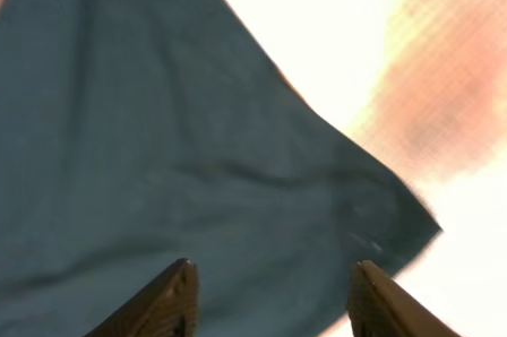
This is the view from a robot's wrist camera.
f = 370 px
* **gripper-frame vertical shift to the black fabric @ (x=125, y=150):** 6.8 cm down
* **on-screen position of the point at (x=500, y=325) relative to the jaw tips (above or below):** below
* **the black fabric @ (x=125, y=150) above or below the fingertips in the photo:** above
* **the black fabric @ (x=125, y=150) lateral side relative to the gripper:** left
